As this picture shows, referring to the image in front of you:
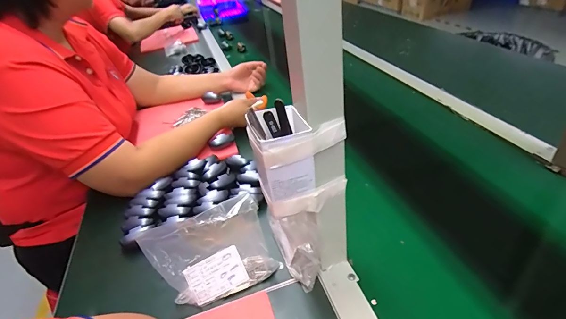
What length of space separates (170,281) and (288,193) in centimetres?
20.4

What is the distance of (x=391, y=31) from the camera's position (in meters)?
1.398

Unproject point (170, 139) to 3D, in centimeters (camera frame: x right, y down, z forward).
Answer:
(-21.7, -3.9, 62.1)

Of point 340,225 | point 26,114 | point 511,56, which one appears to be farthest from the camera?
point 511,56

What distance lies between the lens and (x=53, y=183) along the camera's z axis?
2.014 feet

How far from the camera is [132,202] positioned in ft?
1.790

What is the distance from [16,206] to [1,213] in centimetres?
3.9

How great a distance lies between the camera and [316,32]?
0.257m

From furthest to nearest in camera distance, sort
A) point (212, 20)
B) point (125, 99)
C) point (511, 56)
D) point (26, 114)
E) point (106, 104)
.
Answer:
point (212, 20)
point (511, 56)
point (125, 99)
point (106, 104)
point (26, 114)

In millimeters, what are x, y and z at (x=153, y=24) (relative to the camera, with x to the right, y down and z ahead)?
(-538, -562, 1337)

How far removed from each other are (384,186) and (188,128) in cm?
39.7

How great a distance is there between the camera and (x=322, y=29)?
0.257 metres

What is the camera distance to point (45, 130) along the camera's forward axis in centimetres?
50.3

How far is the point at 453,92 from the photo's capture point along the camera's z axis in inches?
56.79

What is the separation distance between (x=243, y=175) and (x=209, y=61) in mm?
676

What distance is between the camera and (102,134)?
21.01 inches

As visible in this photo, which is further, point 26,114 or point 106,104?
point 106,104

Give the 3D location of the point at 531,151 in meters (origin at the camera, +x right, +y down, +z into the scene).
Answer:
(0.443, -0.015, 0.574)

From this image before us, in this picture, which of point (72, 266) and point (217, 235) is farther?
point (72, 266)

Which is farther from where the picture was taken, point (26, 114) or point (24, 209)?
point (24, 209)

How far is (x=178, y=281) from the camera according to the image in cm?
41.1

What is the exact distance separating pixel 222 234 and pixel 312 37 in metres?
0.258

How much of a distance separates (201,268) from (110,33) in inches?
45.18
